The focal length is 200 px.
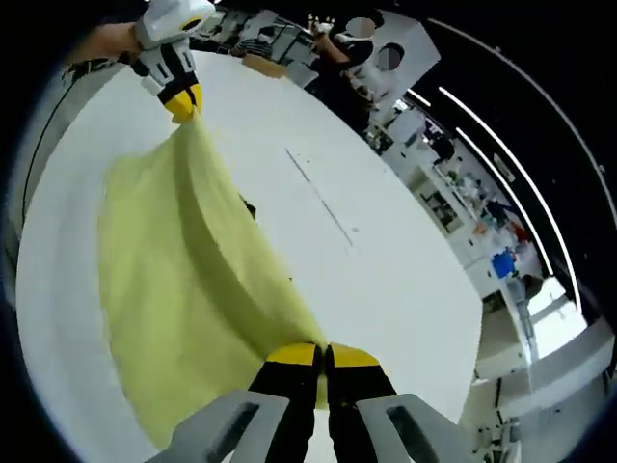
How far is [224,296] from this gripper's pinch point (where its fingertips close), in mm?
88

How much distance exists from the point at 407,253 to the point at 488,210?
591.6 centimetres

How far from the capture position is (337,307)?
26.6 cm

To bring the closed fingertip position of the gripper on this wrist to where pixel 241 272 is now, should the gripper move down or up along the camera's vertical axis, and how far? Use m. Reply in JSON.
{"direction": "up", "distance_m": 0.038}

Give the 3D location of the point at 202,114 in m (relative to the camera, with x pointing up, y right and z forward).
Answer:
(0.317, -0.275, 0.348)

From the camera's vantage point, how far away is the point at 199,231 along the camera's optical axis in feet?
0.522

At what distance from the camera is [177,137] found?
0.564 feet

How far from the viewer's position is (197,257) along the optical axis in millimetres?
156

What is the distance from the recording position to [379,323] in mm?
289

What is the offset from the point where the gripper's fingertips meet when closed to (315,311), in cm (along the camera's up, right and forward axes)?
(-2.2, -1.6, 11.7)

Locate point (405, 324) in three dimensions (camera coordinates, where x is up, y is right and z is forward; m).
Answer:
(-0.134, 0.151, 0.319)

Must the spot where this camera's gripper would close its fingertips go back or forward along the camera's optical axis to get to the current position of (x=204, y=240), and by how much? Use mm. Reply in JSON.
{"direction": "forward", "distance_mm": 28}

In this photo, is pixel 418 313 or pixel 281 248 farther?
pixel 418 313

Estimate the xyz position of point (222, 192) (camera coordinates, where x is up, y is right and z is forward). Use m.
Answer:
(0.049, -0.085, 0.159)

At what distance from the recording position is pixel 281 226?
0.965ft

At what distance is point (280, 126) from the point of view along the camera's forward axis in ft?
1.634

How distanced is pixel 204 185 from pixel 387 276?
1.082 ft

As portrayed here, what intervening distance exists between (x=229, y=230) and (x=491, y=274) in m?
2.266

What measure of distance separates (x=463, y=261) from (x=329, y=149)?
1864 millimetres

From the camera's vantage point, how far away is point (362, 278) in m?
0.327

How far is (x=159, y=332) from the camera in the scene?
0.122 m

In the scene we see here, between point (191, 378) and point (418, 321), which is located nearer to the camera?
point (191, 378)

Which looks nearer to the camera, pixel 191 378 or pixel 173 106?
pixel 191 378

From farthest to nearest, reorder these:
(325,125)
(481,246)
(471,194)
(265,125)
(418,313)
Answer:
(471,194) > (481,246) > (325,125) > (265,125) > (418,313)

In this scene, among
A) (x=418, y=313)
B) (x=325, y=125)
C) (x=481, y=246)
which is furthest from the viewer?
(x=481, y=246)

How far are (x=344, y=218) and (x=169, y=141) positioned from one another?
33.0cm

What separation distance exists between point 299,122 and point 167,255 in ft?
2.042
